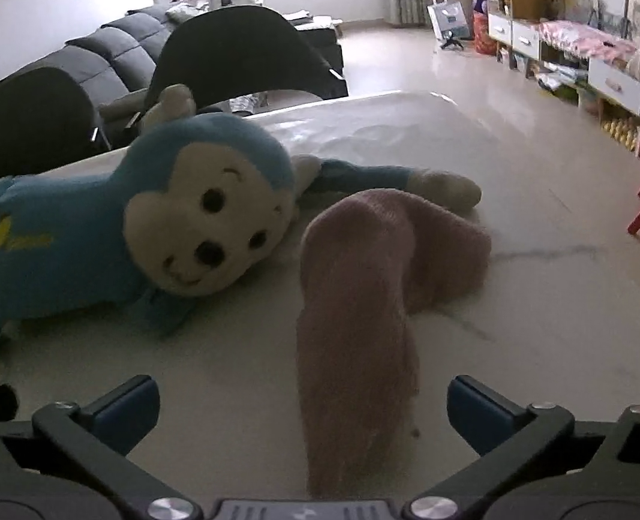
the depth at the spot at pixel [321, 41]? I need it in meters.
2.80

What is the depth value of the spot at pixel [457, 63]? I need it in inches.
121

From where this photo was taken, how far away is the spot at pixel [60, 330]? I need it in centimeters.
28

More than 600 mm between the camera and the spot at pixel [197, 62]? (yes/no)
yes

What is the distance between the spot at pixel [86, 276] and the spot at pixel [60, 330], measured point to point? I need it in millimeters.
60

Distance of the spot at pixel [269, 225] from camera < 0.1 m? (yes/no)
no

